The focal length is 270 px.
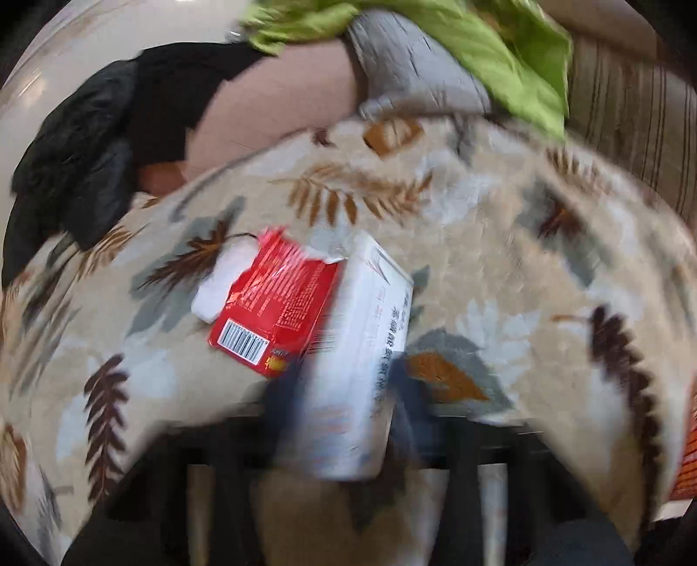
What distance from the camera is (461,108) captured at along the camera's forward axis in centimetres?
36.6

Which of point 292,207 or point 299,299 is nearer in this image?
point 299,299

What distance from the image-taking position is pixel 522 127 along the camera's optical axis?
1.099 ft

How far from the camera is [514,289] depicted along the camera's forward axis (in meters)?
0.157

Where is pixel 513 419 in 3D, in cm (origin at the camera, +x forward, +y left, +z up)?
(10.7, -8.6, -6.7)

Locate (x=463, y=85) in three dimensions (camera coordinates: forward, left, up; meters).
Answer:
(0.338, -0.205, 0.362)

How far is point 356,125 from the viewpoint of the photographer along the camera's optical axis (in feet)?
1.276

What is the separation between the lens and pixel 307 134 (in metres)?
0.387

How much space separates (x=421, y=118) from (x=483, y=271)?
1.148 ft

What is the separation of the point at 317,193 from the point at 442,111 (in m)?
0.320

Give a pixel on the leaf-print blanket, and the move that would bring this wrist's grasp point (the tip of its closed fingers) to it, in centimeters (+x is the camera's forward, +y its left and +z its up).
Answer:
(501, 261), offset (4.2, -11.3, 5.6)

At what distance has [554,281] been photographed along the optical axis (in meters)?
0.154

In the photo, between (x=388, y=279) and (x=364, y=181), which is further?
(x=364, y=181)

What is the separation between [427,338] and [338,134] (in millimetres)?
349

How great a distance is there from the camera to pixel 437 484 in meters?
0.094

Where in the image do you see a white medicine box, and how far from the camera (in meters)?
(362, 348), 0.100 meters

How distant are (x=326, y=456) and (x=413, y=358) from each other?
2.91 inches

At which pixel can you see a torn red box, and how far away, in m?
(279, 305), 0.143 m

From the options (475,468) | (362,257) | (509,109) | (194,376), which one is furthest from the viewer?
(509,109)

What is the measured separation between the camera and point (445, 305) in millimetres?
156
